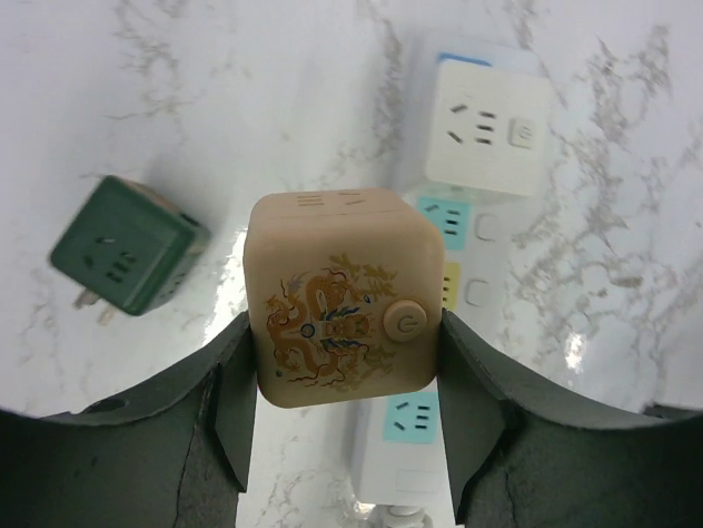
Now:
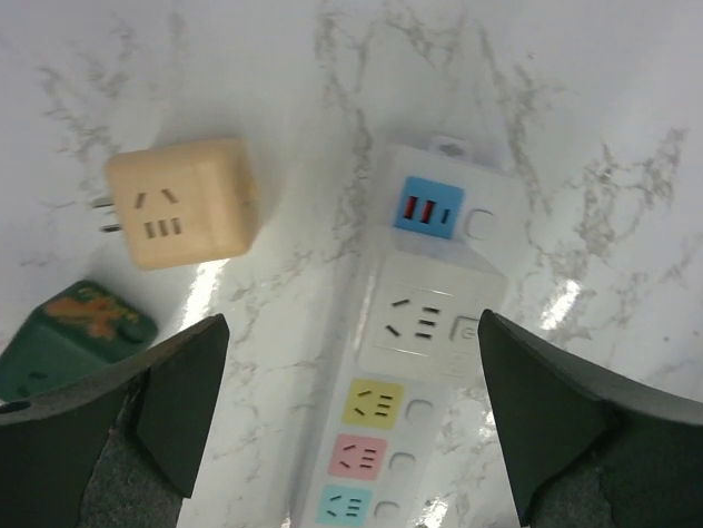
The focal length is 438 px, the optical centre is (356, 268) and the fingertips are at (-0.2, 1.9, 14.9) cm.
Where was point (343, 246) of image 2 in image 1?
[383, 144]
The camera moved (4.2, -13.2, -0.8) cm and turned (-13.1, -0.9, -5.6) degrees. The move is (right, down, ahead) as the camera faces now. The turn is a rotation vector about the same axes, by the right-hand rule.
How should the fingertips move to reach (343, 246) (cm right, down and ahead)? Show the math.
Match in image 1: (383, 144)
Lens distortion: small
Corrected for the turn = (383, 144) rotated by (13.1, 0.9, 5.6) degrees = (411, 30)
Shift in y = 30 - 246 = -216 px
Pixels from centre = 30 - 268 = -238 px
Depth = (focal length * move down - pixels from centre * move ahead) / shift = (438 * (-13.2) - (-238) * (-0.8)) / (-216) = (-5781.6 - 190.4) / (-216) = -5972 / (-216) = 27.6 cm
Right of the camera = (x - centre x) * depth / focal length = (343 - 356) * 27.6 / 438 = -0.8 cm
Down from the camera = (y - centre y) * depth / focal length = (246 - 268) * 27.6 / 438 = -1.4 cm
From the fingertips = (right, down, depth) - fingertips = (-0.8, -1.4, 27.6) - (-0.2, 1.9, 14.9) = (-0.6, -3.3, 12.7) cm
Between the fingers? no
